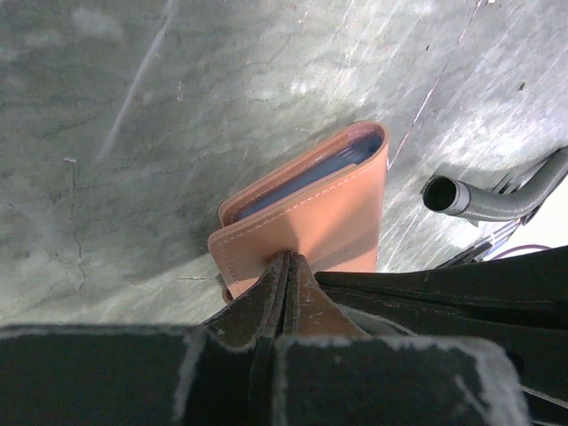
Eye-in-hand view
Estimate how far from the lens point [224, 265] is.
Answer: approximately 5.3 in
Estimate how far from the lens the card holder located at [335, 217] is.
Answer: approximately 5.9 in
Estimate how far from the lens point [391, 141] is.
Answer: approximately 7.1 in
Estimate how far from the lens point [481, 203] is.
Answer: approximately 10.8 in
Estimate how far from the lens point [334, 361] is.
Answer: approximately 1.3 in
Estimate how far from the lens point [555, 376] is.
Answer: approximately 3.8 in
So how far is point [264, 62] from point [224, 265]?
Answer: approximately 2.7 in
